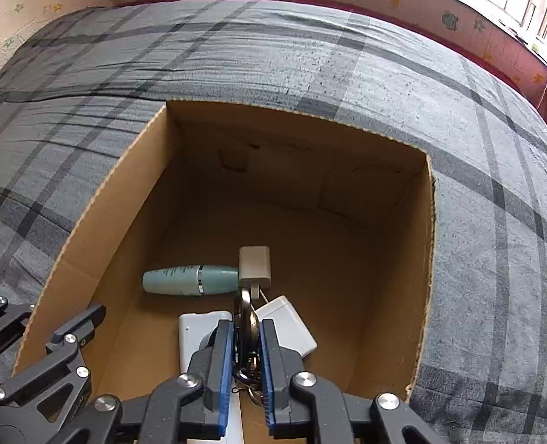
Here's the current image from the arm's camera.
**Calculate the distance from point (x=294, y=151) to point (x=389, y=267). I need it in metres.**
0.122 m

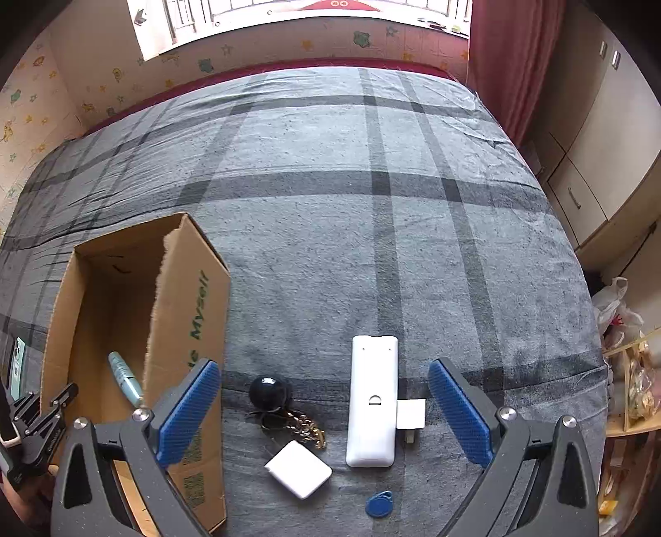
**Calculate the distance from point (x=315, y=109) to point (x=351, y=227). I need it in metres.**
0.351 m

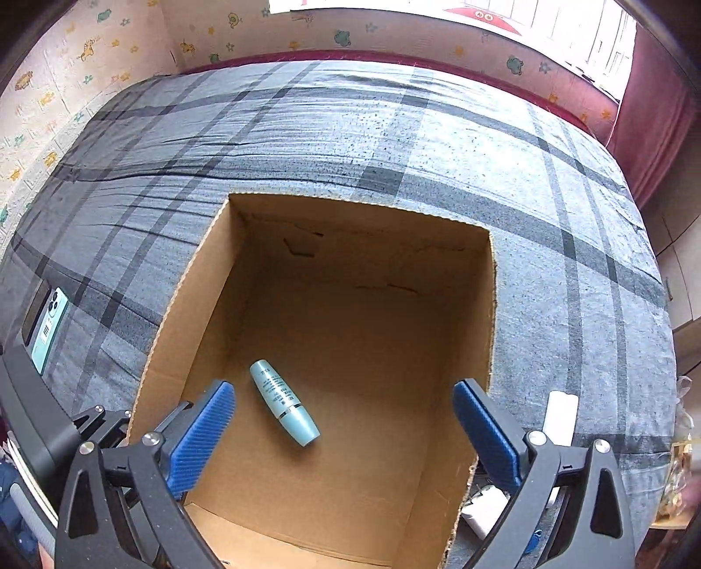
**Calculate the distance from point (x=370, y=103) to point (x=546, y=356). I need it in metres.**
0.556 m

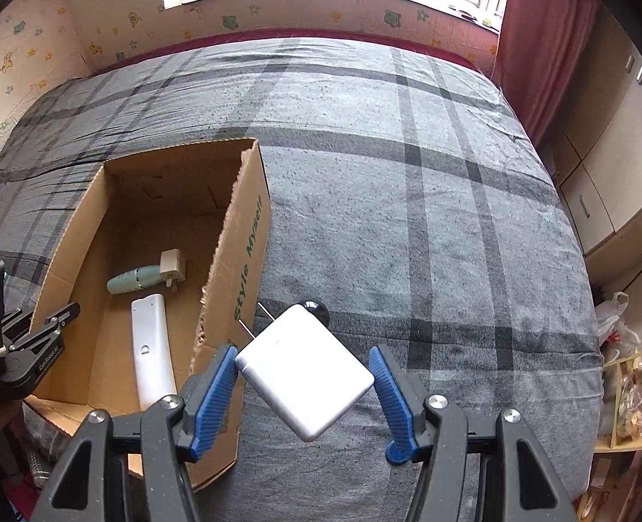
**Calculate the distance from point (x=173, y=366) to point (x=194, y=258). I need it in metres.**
0.132 m

